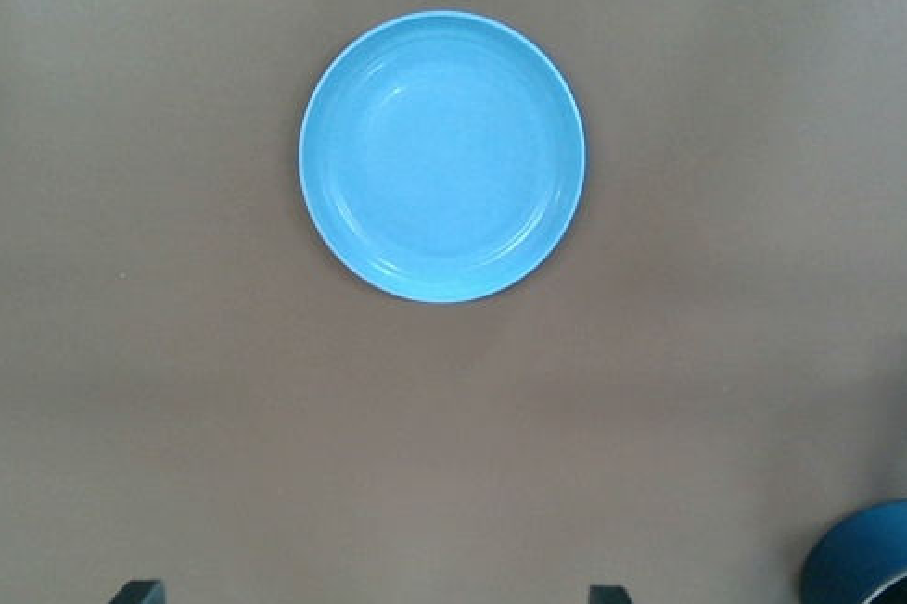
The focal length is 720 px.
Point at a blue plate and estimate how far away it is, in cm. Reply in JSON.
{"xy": [440, 143], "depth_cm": 51.3}
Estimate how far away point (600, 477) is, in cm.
60.1
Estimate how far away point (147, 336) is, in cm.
57.2
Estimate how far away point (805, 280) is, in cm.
54.1
